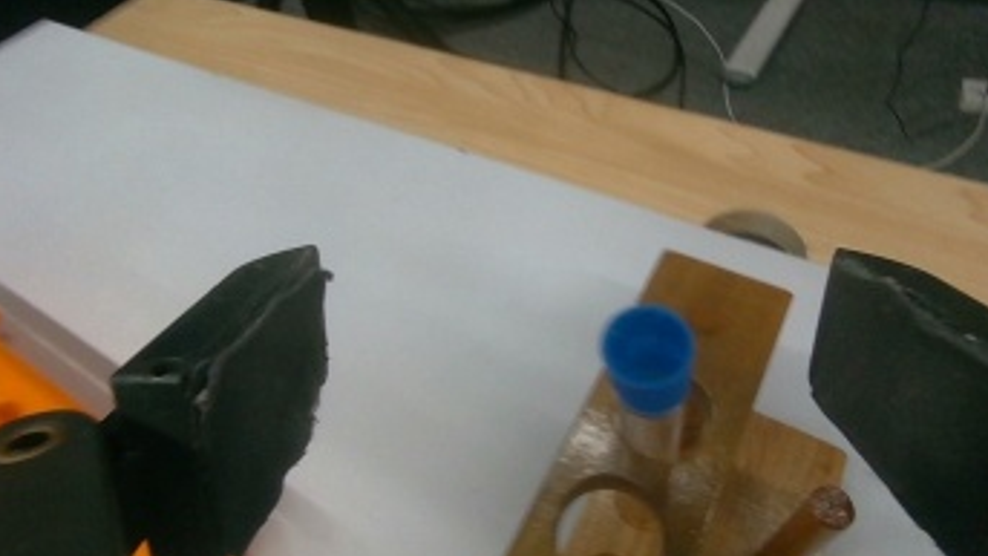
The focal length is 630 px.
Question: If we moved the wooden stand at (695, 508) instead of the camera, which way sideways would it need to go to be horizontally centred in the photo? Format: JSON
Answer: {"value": "left"}

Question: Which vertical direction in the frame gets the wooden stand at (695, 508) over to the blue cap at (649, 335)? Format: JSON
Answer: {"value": "up"}

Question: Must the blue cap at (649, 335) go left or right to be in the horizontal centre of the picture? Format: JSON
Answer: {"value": "left"}

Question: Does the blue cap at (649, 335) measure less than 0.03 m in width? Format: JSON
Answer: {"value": true}

